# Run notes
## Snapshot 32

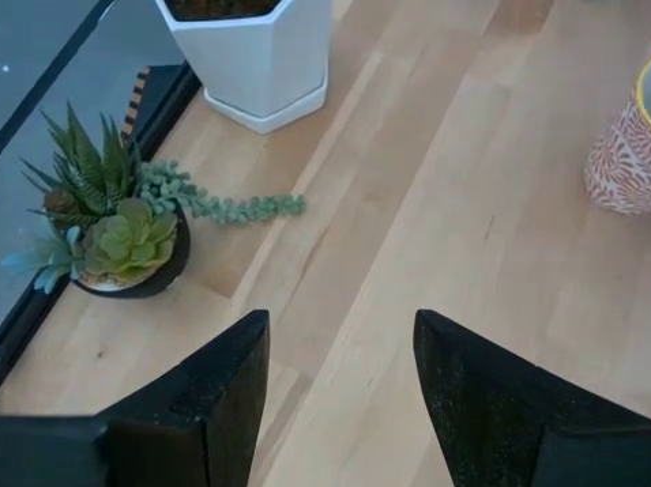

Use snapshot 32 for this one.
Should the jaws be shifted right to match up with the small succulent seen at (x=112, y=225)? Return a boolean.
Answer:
false
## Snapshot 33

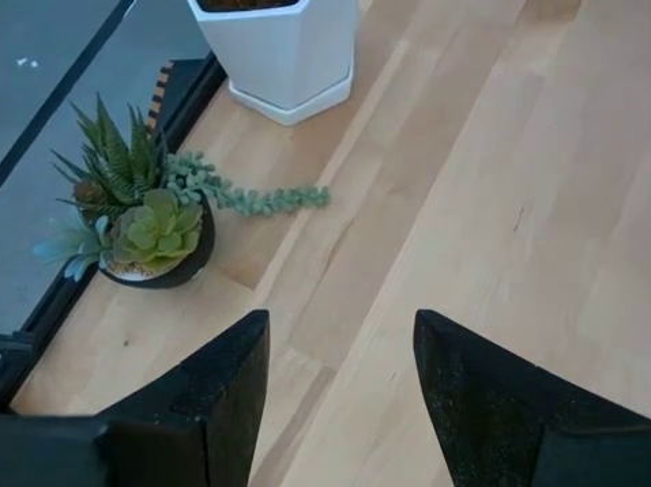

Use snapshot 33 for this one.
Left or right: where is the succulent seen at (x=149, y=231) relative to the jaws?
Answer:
Relative to the end effector, the succulent seen at (x=149, y=231) falls on the left.
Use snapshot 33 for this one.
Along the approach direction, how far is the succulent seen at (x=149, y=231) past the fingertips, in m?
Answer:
For the fingertips to be even with the succulent seen at (x=149, y=231), the arm must advance 0.200 meters.
